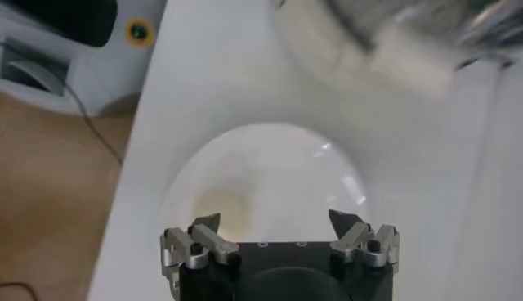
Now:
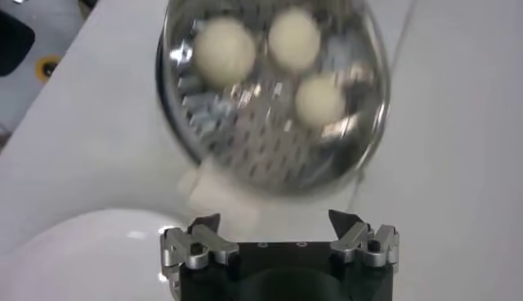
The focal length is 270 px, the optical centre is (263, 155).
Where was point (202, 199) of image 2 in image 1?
[391, 68]
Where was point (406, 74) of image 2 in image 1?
out of view
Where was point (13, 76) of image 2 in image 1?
[108, 47]
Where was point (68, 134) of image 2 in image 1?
[196, 57]
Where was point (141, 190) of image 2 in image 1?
[272, 108]
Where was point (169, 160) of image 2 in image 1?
[294, 73]
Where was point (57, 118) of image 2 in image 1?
[183, 42]
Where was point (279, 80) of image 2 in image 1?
out of view
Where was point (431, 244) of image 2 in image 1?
out of view
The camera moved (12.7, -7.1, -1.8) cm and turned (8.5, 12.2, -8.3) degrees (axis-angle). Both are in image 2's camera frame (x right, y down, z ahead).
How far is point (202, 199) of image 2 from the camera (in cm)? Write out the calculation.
Same point in image 1: (391, 68)
Lens distortion: small
Without the rotation = (391, 68) rotated by (-8.5, -12.2, 8.3) degrees = (331, 128)
Shift in x = 331 - 202 = 129 px
Pixels from centre = 331 - 263 = 68 px
Depth = (focal length * move right - pixels from centre * move ahead) / shift = (270 * 12.7 - 68 * (-1.8)) / 129 = (3429 - (-122.4)) / 129 = 3551.4 / 129 = 27.5 cm
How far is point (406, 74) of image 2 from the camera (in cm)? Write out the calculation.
Same point in image 1: out of view, so can't triangulate
Estimated depth ~ 65.1 cm
